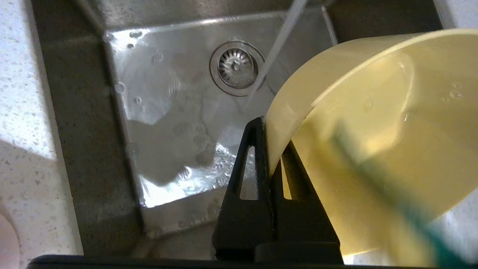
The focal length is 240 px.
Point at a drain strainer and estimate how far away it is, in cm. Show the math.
Position in the image: (236, 62)
Edges: (211, 56), (256, 77)
Size in the image = √((256 - 211)² + (77 - 56)²) = 50 px
Physical size ≈ 10.0 cm
Distance = focal length × physical size / size in the image = 240 × 10.0 / 50 = 48.0 cm
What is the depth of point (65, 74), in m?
0.269
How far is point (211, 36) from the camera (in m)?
0.496
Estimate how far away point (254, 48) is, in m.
0.511
